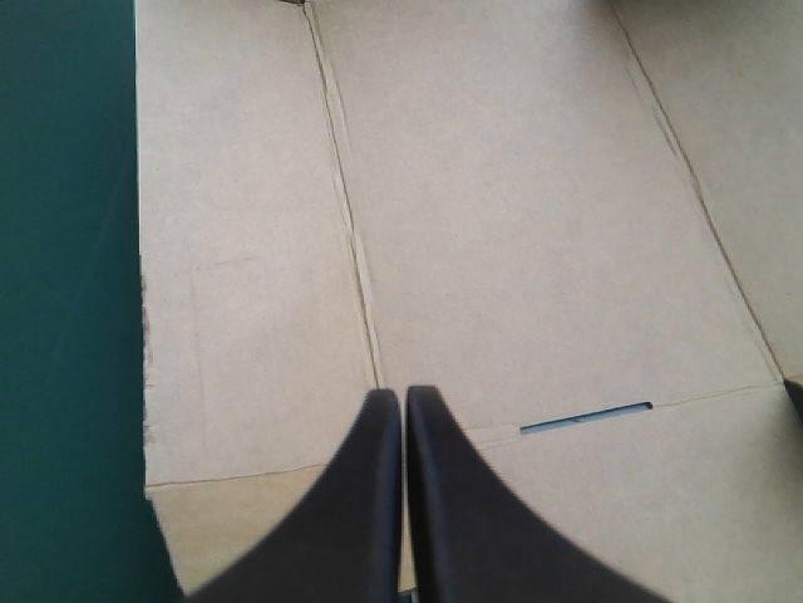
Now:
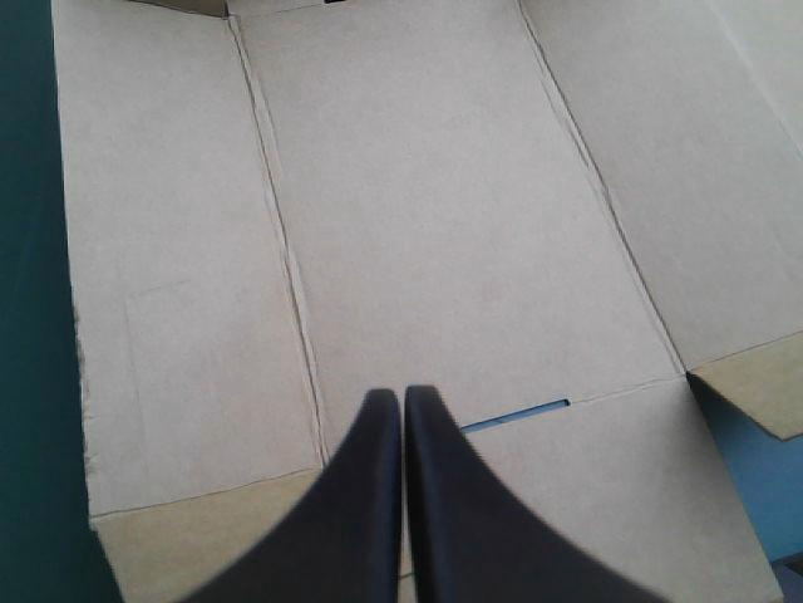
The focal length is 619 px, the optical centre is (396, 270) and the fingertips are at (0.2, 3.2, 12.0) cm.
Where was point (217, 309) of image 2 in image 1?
[281, 288]
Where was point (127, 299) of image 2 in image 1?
[194, 272]
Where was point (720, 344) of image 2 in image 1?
out of view
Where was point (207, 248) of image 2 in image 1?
[275, 226]
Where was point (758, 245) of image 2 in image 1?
out of view
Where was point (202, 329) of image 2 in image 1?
[266, 307]
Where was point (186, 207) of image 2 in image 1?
[255, 186]
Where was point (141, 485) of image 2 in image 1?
[198, 458]
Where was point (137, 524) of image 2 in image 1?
[192, 497]
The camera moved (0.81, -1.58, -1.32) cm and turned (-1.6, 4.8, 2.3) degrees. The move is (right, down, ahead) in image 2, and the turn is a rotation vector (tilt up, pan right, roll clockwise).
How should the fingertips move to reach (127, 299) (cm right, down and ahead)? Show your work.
In image 1: (194, 272)
Lens distortion: small
Corrected for the turn = (194, 272) rotated by (1.6, -4.8, -2.3) degrees = (135, 264)
Parallax in y = 264 - 299 = -35 px
Pixels from centre = 264 - 270 = -6 px
Depth = (focal length × move down - pixels from centre × move ahead) / parallax = (619 × (-1.58) - (-6) × (-1.32)) / (-35) = (-978.02 - 7.92) / (-35) = -985.94 / (-35) = 28.2 cm
Right of the camera = (x - centre x) × depth / focal length = (127 - 396) × 28.2 / 619 = -12.3 cm
Down from the camera = (y - centre y) × depth / focal length = (299 - 270) × 28.2 / 619 = 1.3 cm
From the fingertips = (right, down, depth) - fingertips = (-12.3, 1.3, 28.2) - (0.2, 3.2, 12.0) = (-12.5, -1.9, 16.2) cm
Would the fingertips close on that exact spot? no
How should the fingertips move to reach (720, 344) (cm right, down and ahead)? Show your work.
In image 1: out of view, so can't triangulate
Depth ≈ 30.0 cm
Right of the camera ≈ 15.5 cm
Down from the camera ≈ 3.5 cm
From the fingertips = (right, down, depth) - fingertips = (15.5, 3.5, 30.0) - (0.2, 3.2, 12.0) = (15.3, 0.3, 18.0) cm
Would the fingertips close on that exact spot? no
